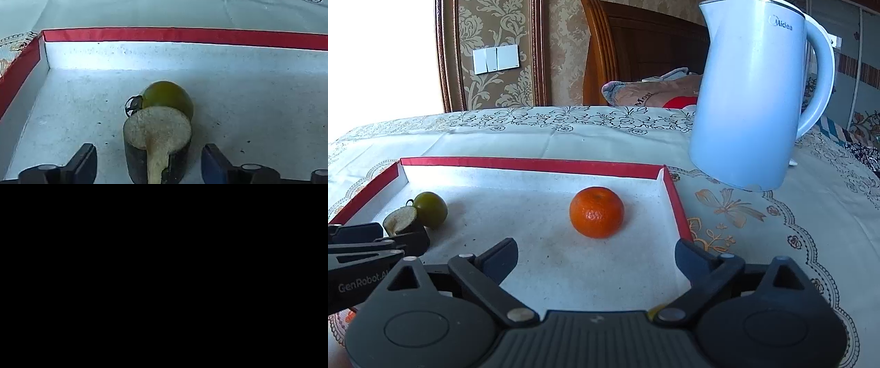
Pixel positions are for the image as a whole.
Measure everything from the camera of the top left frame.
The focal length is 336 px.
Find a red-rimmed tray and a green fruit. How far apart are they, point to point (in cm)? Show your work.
Red-rimmed tray: at (216, 35), depth ≈ 25.0 cm
Green fruit: at (169, 96), depth ≈ 18.6 cm
Offset in the image plane ≈ 5.7 cm
Depth offset = 25.0 - 18.6 = 6.4 cm
Total distance = sqrt(offset in the image plane^2 + depth offset^2) = sqrt(5.7^2 + 6.4^2) = 8.6 cm
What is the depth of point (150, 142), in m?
0.16
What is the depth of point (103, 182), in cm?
17.4
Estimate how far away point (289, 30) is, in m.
0.33
